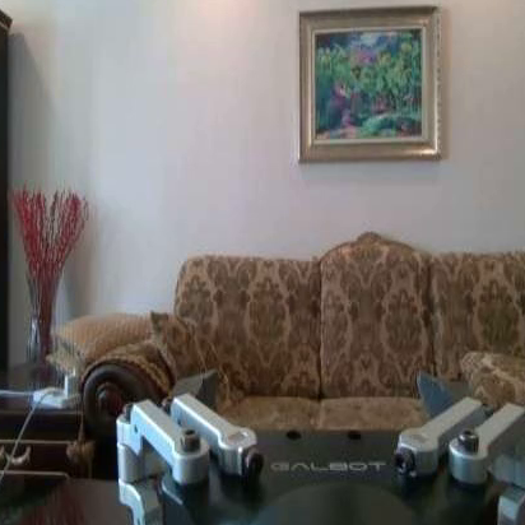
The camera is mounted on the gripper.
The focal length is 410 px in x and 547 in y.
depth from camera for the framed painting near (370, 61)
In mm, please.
2301
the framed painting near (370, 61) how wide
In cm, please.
76.5
